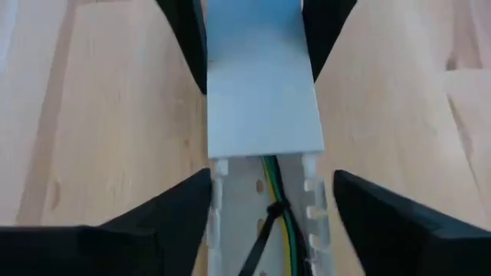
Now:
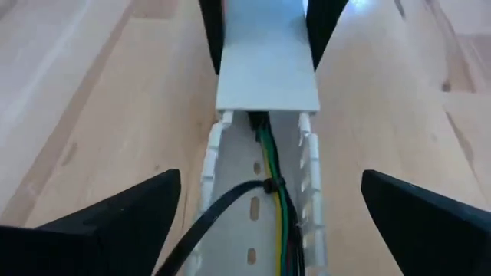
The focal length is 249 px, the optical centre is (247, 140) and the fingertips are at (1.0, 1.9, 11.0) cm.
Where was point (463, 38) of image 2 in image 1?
out of view
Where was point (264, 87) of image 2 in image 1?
[258, 124]
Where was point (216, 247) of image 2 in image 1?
out of view
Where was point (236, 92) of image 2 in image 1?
[229, 135]
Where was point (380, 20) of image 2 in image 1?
out of view
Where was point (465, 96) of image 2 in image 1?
[470, 74]
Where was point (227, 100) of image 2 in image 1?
[220, 149]
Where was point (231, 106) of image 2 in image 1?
[225, 154]
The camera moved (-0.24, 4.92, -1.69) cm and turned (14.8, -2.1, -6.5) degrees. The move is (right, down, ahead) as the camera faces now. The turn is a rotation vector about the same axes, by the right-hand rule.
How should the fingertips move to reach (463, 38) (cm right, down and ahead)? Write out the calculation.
Same point in image 1: out of view, so can't triangulate
Depth by eye ≈ 21.6 cm
Right of the camera ≈ 19.0 cm
Down from the camera ≈ -9.0 cm
From the fingertips = (right, down, depth) − fingertips = (19.0, -9.0, 21.6) − (1.0, 1.9, 11.0) = (18.0, -10.9, 10.6) cm
Between the fingers? no
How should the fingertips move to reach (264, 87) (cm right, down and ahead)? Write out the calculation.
Same point in image 1: (258, 124)
Lens distortion: small
With the camera's turn undone = (258, 124) rotated by (-14.8, 2.1, 6.5) degrees = (266, 191)
Shift in y = 191 − 87 = 104 px
Pixels from centre = 191 − 140 = 51 px
Depth = (focal length × move down − pixels from centre × move ahead) ÷ shift = (249 × 4.92 − 51 × (-1.69)) ÷ 104 = (1225.08 − (-86.19)) ÷ 104 = 1311.27 ÷ 104 = 12.6 cm
Right of the camera = (x − centre x) × depth ÷ focal length = (264 − 247) × 12.6 ÷ 249 = 0.9 cm
Down from the camera = (y − centre y) × depth ÷ focal length = (87 − 140) × 12.6 ÷ 249 = -2.7 cm
From the fingertips = (right, down, depth) − fingertips = (0.9, -2.7, 12.6) − (1.0, 1.9, 11.0) = (-0.1, -4.6, 1.6) cm
Between the fingers? no
